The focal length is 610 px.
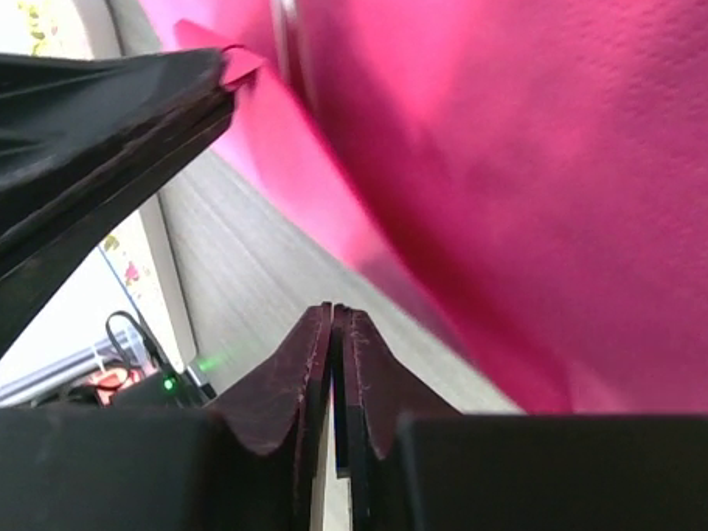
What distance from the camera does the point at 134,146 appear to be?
0.390 ft

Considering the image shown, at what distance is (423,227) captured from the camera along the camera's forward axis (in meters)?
0.14

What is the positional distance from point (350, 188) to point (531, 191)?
4.7cm

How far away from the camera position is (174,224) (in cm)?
34.9

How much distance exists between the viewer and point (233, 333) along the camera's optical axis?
34.1cm

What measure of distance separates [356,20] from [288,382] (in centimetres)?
7.7

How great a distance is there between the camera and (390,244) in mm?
141

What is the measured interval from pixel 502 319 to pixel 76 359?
85.1 cm

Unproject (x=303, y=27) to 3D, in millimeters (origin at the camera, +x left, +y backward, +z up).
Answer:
(12, -145, 58)

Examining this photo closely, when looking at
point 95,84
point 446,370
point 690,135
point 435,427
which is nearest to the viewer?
point 435,427

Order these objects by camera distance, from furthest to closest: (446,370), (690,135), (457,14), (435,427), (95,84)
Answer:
(446,370) → (95,84) → (457,14) → (690,135) → (435,427)

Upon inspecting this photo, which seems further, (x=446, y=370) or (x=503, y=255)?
(x=446, y=370)

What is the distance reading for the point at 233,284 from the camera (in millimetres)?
299

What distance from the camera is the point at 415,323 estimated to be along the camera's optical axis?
162mm

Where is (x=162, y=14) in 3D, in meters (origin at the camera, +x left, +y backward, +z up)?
(0.071, -0.220, 0.093)

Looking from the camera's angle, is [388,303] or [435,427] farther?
[388,303]

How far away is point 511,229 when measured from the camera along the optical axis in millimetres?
114

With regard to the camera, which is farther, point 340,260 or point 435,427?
point 340,260

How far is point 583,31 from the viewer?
3.33 inches

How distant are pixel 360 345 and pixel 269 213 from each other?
0.12 meters

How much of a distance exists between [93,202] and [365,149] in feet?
0.20

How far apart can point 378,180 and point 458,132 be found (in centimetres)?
3.4

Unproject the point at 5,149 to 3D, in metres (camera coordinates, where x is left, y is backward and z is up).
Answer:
(0.070, -0.119, 0.023)
